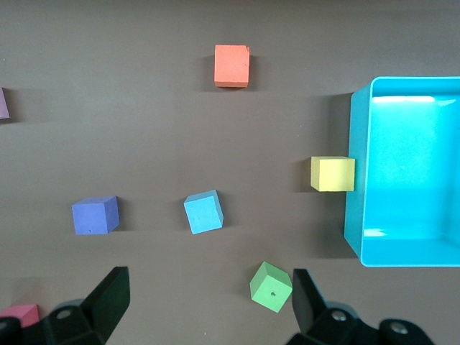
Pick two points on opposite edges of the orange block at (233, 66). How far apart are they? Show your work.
Real size ≈ 5.8 cm
Edge pixels: (215, 66), (249, 66)
Apparent size = 249 − 215 = 34 px
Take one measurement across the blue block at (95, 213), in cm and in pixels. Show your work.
Real size ≈ 6.9 cm
Edge pixels: (94, 198), (97, 234)
Apparent size = √((97 − 94)² + (234 − 198)²) = 36 px
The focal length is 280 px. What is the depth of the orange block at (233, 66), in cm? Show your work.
Depth = focal length × real size / apparent size = 280 × 5.8 / 34 = 47.8 cm
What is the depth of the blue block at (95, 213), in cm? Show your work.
Depth = focal length × real size / apparent size = 280 × 6.9 / 36 = 53.7 cm
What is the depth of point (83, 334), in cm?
9.1
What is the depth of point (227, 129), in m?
0.55
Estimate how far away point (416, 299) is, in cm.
60.1
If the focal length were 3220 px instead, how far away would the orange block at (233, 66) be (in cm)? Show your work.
Depth = focal length × real size / apparent size = 3220 × 5.8 / 34 = 549.3 cm
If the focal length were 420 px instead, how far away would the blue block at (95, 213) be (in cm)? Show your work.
Depth = focal length × real size / apparent size = 420 × 6.9 / 36 = 80.5 cm
